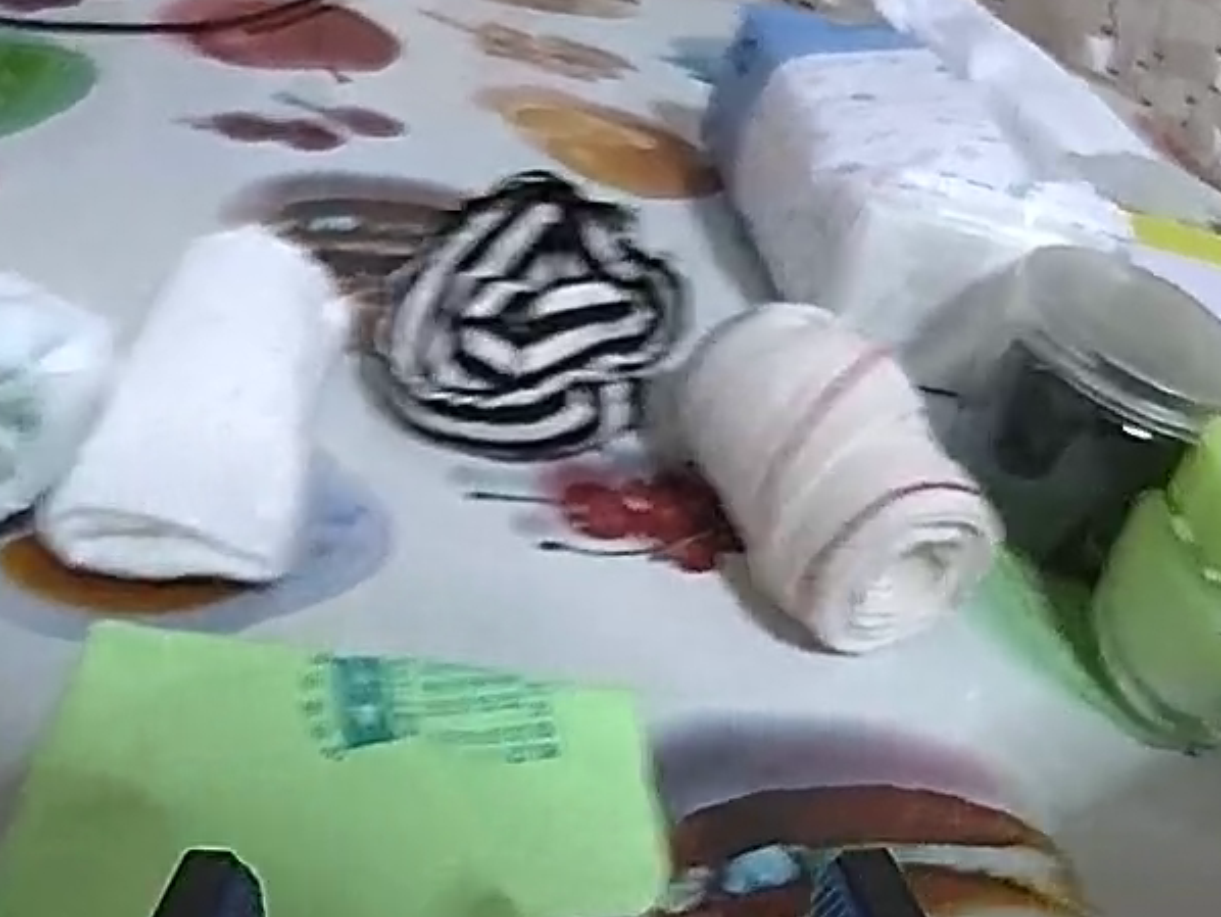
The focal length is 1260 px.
Query: Which side edge of the image, right or left, would the plain white roll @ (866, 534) reach first if pushed sideways along the shortest route out?
A) right
B) left
Result: A
Query: Which side of the image, right or left, is nearer to the plain white roll?
A) right
B) left
Result: A
